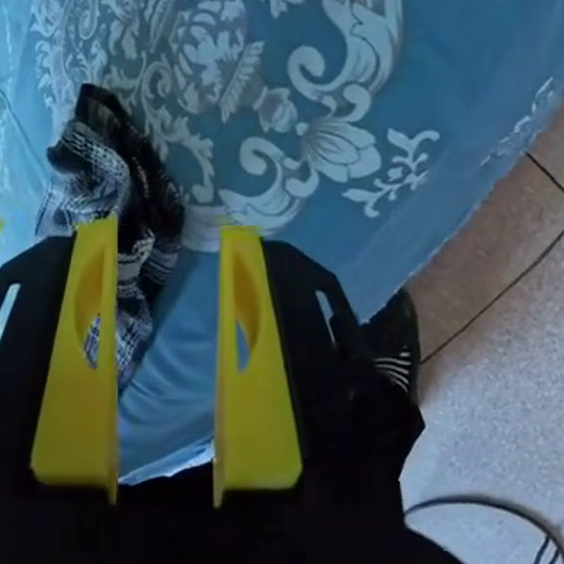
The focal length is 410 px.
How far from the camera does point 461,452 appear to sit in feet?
2.419

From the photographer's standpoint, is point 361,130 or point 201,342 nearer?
point 361,130

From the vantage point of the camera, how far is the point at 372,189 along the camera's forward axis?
0.199 metres

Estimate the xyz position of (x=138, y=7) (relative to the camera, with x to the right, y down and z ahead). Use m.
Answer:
(-0.086, -0.184, 0.222)

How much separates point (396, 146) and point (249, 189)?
0.075 metres

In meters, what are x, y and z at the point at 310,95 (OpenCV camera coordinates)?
(0.016, -0.081, 0.171)

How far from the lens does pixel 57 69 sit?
1.030 ft

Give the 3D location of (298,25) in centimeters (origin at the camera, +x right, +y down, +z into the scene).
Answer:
(1.3, -11.1, 16.0)

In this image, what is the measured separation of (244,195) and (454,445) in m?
0.739

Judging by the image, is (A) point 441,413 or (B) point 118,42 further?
(A) point 441,413

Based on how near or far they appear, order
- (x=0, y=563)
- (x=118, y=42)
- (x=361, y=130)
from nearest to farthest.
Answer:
(x=0, y=563) → (x=361, y=130) → (x=118, y=42)

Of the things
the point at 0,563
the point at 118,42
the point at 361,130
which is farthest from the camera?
the point at 118,42

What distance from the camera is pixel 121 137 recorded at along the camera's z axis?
9.48 inches

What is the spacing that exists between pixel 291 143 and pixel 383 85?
0.161ft

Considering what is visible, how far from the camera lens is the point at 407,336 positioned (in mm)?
717

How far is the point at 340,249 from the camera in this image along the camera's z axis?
22.5 cm

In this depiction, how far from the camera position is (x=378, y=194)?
0.665 ft

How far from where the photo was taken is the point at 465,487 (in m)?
0.743

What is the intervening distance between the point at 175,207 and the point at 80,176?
0.245 feet

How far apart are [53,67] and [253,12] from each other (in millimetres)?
272

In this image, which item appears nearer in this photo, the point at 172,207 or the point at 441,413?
the point at 172,207

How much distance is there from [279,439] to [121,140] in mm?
233

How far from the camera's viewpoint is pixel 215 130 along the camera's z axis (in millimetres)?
204
